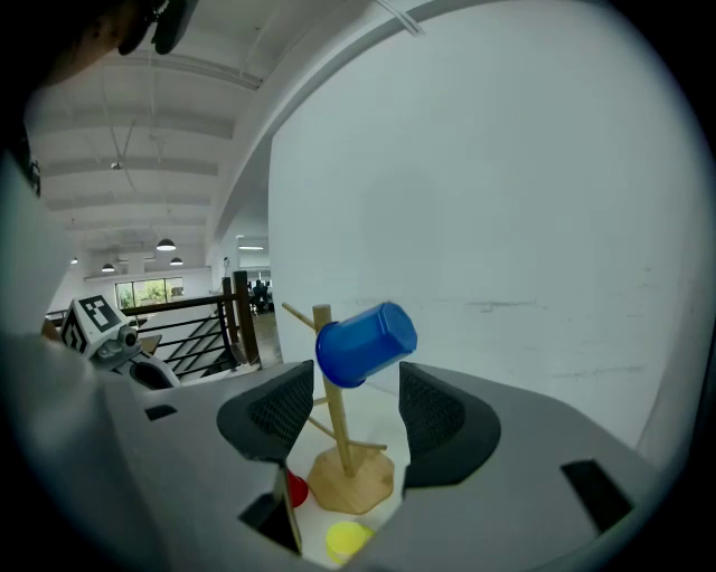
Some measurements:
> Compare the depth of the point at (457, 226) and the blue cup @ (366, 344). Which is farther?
The point at (457, 226).
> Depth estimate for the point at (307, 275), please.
Approximately 26.6 inches.
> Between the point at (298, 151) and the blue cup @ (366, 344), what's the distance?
Approximately 36.5 inches.
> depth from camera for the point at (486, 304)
Approximately 11.6 inches.
